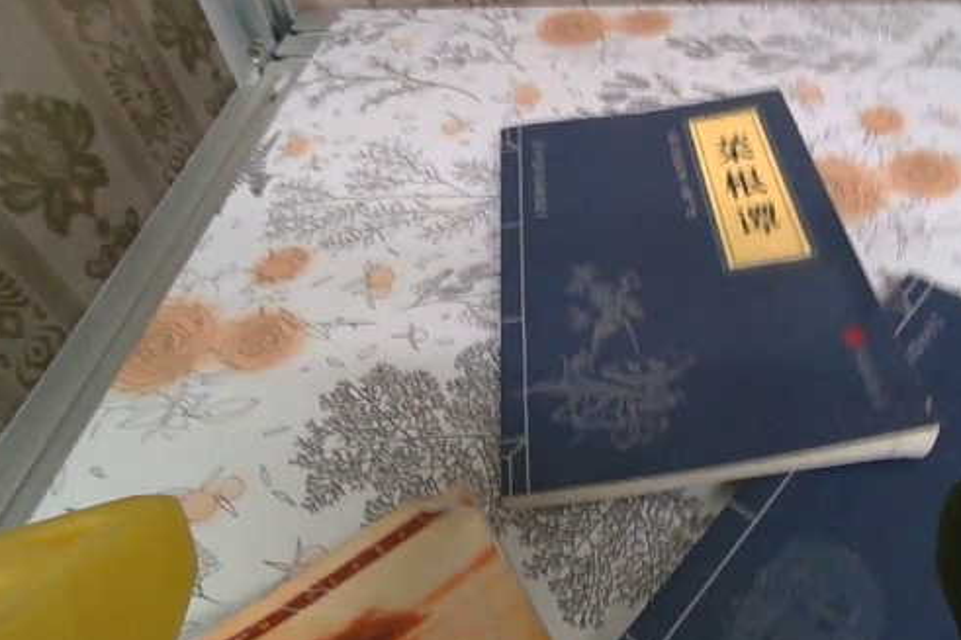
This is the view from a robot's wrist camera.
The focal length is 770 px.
- If the navy booklet located at <686, 292> rolls and bumps the orange-covered book located at <382, 619>, does the orange-covered book located at <382, 619> get pushed left or right as the camera sees it?
1: left 2: right
- 1: left
- From which side of the photo should a sideways-moving cover start so that the navy booklet located at <686, 292> stays visible longer than the orange-covered book located at <382, 619>, right or left?
1: right 2: left
- 2: left
